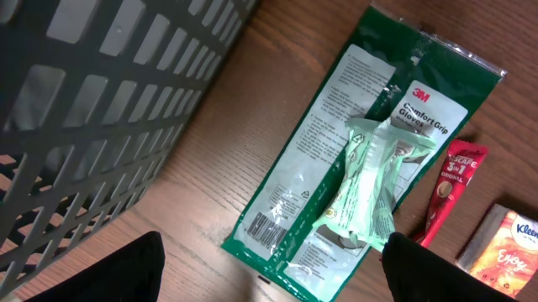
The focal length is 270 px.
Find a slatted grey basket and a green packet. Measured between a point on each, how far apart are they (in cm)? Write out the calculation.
Slatted grey basket: at (111, 61), depth ≈ 11.5 cm
Green packet: at (357, 216), depth ≈ 24.5 cm
Difference in the image plane ≈ 17.5 cm
Depth difference = 24.5 - 11.5 = 13.0 cm
Distance = √(difference in the image plane² + depth difference²) = √(17.5² + 13.0²) = 21.8 cm
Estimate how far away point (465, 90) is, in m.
0.257
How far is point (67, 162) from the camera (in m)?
0.128
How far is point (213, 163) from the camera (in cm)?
31.1
